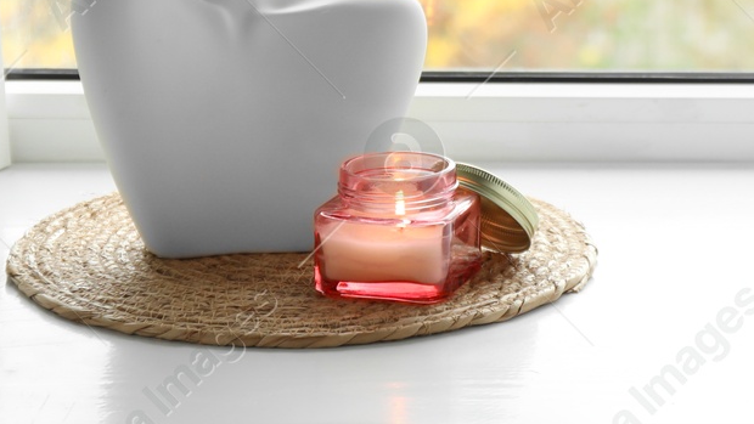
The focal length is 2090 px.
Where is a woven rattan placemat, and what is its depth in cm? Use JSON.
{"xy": [264, 288], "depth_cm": 105.3}
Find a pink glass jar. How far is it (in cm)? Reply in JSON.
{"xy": [395, 230], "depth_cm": 103.7}
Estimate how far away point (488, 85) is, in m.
1.332
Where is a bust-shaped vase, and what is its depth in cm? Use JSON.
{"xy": [232, 71], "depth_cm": 107.0}
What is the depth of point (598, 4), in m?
1.345
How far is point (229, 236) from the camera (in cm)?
109.5
